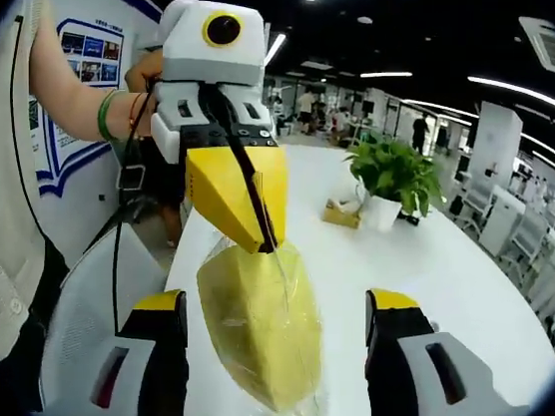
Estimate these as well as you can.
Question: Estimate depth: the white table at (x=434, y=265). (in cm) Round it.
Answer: roughly 53 cm

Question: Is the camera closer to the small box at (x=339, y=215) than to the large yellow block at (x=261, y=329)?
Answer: nope

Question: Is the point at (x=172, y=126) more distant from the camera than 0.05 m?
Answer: yep

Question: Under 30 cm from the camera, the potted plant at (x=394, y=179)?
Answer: nope

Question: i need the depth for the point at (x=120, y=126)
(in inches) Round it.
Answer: roughly 7 in

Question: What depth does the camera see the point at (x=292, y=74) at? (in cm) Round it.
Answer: roughly 530 cm

